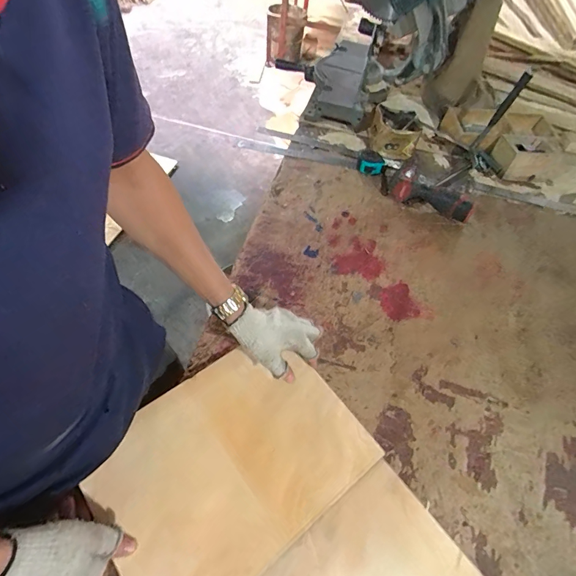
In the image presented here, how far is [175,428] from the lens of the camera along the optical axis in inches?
20.50

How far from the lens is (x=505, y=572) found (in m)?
0.461

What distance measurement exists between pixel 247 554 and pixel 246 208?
5.080 feet

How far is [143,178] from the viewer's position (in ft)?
1.455

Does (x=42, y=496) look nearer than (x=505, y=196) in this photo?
Yes

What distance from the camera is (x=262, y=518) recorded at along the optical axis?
473 millimetres

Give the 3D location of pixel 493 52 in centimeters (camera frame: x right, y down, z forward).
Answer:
(65.0, -74.7, 118.3)

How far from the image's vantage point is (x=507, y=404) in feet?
1.931

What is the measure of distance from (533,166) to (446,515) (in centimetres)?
81.1

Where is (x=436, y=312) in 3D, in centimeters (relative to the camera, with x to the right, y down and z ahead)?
(27.3, 4.5, 68.4)

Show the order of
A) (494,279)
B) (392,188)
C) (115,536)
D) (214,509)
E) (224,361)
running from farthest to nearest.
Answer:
(392,188)
(494,279)
(224,361)
(214,509)
(115,536)

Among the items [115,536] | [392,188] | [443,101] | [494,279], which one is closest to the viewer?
[115,536]

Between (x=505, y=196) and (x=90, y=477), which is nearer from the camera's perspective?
(x=90, y=477)

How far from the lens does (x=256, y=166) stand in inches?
80.60

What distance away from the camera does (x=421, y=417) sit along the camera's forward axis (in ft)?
1.870

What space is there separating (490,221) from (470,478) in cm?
56.1

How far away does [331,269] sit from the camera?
2.399 ft

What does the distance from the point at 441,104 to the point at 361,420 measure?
0.928 m

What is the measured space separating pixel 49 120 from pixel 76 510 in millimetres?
453

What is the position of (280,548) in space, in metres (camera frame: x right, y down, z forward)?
(-0.009, 0.319, 0.456)

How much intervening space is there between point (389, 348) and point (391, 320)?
0.188 feet

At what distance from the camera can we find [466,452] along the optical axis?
54.6 cm
